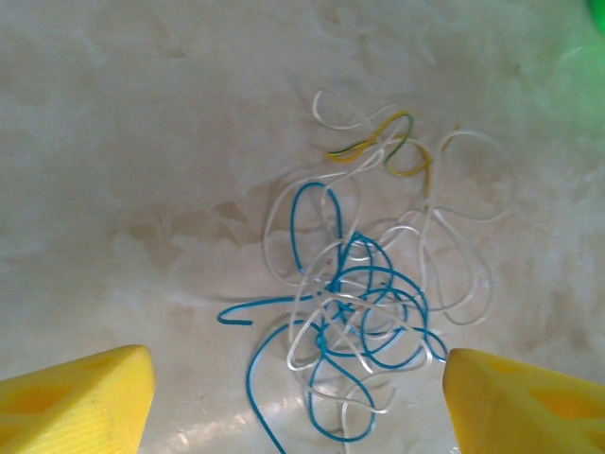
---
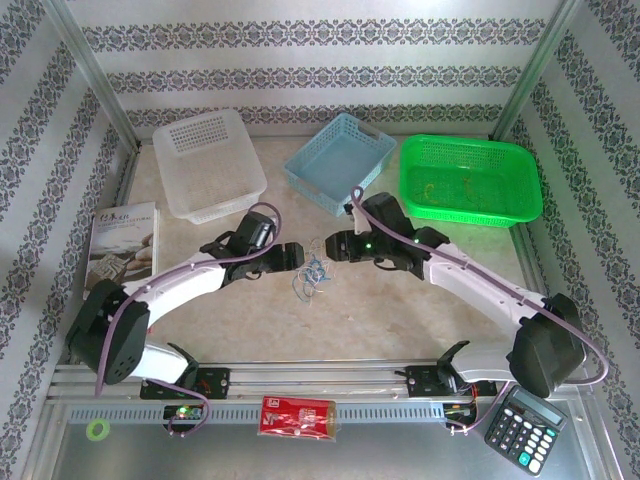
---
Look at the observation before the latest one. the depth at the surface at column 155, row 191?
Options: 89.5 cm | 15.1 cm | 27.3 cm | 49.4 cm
15.1 cm
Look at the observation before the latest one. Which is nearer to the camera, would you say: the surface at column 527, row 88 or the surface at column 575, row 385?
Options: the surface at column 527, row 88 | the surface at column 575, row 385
the surface at column 575, row 385
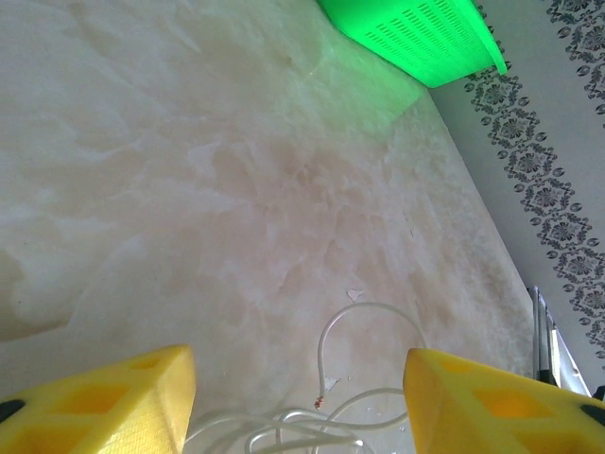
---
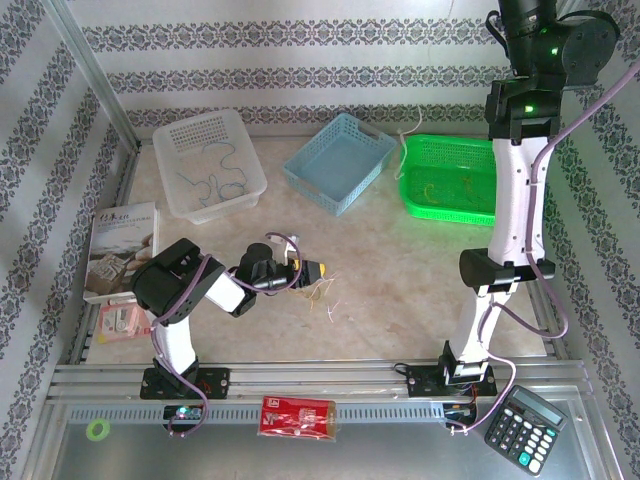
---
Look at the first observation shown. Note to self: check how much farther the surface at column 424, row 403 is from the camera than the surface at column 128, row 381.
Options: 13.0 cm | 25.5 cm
13.0 cm
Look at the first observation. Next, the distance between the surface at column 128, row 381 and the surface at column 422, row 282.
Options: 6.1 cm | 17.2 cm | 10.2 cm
17.2 cm
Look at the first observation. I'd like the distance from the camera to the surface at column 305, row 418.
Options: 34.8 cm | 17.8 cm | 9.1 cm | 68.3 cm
17.8 cm
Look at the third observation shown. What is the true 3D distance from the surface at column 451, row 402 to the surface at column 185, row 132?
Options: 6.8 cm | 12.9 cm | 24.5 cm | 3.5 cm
12.9 cm
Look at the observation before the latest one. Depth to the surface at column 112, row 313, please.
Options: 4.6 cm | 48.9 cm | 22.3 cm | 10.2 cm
10.2 cm
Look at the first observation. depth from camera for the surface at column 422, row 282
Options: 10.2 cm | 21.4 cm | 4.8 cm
21.4 cm
